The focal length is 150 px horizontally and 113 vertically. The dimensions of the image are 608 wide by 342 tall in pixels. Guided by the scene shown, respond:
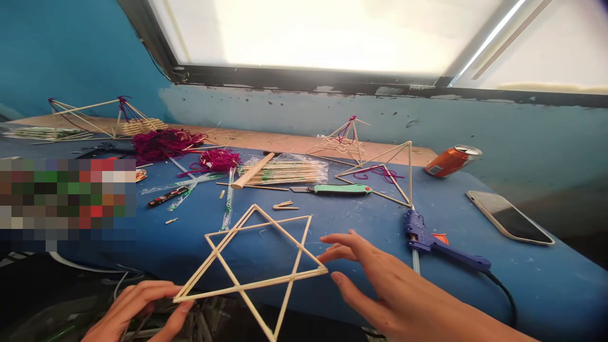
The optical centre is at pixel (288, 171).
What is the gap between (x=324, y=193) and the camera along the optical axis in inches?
14.73

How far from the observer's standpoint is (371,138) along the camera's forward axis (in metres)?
0.689

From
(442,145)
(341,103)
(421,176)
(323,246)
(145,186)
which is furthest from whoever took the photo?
(442,145)

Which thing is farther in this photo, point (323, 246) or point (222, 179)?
point (222, 179)

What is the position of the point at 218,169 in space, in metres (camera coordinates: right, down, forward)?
(-0.195, -0.008, 0.421)

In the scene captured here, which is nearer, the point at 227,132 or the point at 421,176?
the point at 421,176

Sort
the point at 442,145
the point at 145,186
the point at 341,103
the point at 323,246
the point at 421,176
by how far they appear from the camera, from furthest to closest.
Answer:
the point at 442,145 > the point at 341,103 > the point at 421,176 > the point at 145,186 > the point at 323,246

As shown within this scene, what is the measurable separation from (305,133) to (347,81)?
28.4cm

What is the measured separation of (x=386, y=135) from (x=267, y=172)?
59.1cm

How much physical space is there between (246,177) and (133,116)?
58.9 cm

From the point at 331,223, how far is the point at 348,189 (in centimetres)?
12.1

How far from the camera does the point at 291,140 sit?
0.628m

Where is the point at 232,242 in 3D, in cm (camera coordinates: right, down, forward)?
(-10.1, 17.0, 26.9)

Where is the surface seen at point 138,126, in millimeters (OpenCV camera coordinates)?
(-556, -219, 556)

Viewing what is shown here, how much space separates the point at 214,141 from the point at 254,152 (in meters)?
0.195

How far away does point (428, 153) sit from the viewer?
0.587 m

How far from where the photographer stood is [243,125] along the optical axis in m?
0.709

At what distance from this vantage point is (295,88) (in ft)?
1.844

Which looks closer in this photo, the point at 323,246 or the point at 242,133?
the point at 323,246

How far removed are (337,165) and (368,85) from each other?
1.277 feet

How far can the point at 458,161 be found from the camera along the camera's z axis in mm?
390

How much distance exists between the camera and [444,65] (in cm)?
44.2

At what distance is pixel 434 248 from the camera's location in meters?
0.257
